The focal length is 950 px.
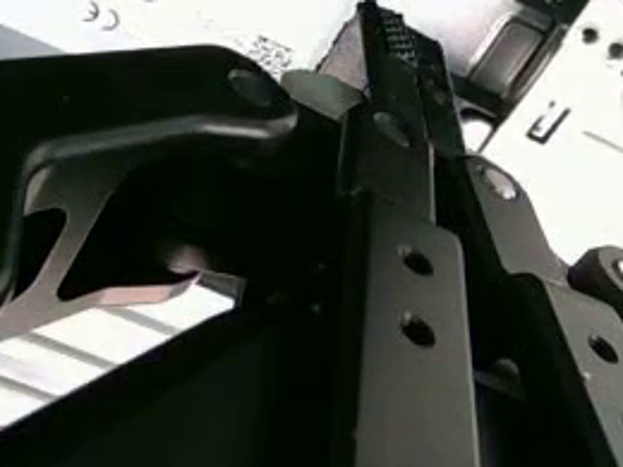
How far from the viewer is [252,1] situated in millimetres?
212

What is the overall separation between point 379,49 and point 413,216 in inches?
1.98

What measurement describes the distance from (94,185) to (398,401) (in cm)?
4.0

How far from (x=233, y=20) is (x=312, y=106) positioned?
0.319ft

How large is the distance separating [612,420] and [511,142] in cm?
14.0

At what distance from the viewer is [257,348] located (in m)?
0.086

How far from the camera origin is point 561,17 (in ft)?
0.688

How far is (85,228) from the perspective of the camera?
3.89 inches

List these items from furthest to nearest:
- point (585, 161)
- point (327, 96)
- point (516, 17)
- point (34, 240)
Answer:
point (585, 161), point (516, 17), point (327, 96), point (34, 240)

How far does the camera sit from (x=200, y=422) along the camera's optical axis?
0.249 feet

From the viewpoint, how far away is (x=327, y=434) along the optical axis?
72mm

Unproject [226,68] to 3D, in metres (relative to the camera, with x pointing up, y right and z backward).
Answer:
(0.020, -0.010, -0.113)

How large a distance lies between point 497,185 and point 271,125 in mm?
33

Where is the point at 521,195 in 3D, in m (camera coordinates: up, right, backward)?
(0.005, 0.028, -0.125)

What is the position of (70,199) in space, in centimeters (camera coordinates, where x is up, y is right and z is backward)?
(0.3, -2.4, -9.4)

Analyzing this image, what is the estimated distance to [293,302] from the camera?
9.4 cm

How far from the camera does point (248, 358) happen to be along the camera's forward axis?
8.4cm

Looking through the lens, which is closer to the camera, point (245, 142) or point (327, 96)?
point (245, 142)

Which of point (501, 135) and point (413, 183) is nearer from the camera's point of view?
point (413, 183)

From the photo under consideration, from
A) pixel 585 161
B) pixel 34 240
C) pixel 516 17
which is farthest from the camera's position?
pixel 585 161

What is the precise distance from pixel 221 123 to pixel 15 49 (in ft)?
0.435

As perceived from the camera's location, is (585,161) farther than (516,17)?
Yes

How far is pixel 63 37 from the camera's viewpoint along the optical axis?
220 millimetres
